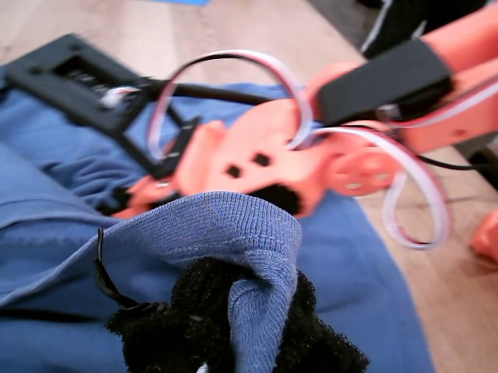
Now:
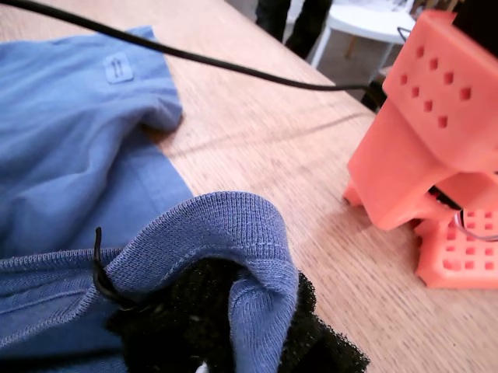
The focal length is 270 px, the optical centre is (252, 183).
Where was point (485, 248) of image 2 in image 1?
out of view
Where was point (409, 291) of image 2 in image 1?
out of view
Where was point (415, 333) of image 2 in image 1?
out of view
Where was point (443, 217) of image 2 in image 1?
out of view
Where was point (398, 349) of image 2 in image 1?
out of view
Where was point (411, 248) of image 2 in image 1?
out of view
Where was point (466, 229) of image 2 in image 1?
out of view
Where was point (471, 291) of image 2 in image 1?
out of view
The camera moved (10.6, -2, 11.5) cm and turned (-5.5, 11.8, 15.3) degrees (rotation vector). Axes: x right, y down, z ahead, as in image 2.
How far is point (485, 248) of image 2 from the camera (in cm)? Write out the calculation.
Match in image 1: out of view, so can't triangulate
Estimated depth ~ 14.5 cm
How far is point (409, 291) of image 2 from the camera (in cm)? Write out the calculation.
Match in image 1: out of view, so can't triangulate
Estimated depth ~ 14.3 cm
